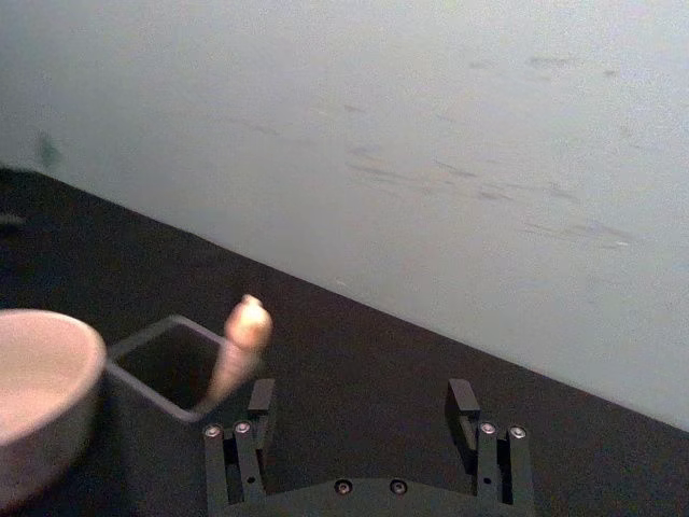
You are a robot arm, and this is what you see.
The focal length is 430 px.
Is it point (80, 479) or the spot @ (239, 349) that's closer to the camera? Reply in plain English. When point (80, 479) and the spot @ (239, 349) are compared by distance to the camera, the closer is the spot @ (239, 349).
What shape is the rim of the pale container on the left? Round
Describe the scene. A black gripper with two open jaws is over a dark surface beside a pale, scuffed wall. To the left are a pinkish-white bowl and a dark square-topped container, with a blurry tan and pinkish object sticking up at the container's edge.
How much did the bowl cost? I can't tell the bowl's price from the photo.
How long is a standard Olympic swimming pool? 50 metres
